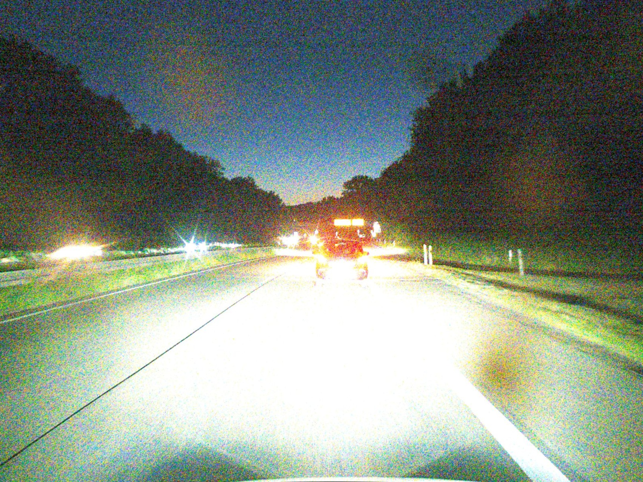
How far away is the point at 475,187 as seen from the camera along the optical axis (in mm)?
49412

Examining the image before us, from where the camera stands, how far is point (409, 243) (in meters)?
76.7

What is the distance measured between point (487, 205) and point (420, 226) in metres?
27.3

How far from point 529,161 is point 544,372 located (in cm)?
3922

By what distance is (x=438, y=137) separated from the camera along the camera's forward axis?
64387mm

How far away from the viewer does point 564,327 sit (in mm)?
11758

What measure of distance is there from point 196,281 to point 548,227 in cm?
2710

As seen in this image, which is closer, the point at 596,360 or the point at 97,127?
the point at 596,360

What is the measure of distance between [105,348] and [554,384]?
588cm

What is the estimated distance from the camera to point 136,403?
6.05 meters

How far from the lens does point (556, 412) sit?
5811 millimetres

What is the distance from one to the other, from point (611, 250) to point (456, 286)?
794 inches

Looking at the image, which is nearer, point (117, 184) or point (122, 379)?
point (122, 379)

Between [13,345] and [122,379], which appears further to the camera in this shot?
[13,345]

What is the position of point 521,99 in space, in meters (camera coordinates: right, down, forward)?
(13.34, -9.03, 43.03)

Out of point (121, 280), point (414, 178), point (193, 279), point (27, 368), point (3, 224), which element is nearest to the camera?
point (27, 368)

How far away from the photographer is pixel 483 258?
44.9 metres

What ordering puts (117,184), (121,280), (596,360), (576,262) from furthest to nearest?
(117,184), (576,262), (121,280), (596,360)

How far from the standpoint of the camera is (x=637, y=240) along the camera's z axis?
3463cm

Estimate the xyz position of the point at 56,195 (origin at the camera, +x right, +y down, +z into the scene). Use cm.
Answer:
(-2665, -438, 6573)

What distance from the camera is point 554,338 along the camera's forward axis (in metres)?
10.5

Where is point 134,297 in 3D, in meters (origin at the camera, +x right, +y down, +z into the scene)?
(-4.85, 1.39, 16.94)

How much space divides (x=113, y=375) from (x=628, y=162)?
3283cm
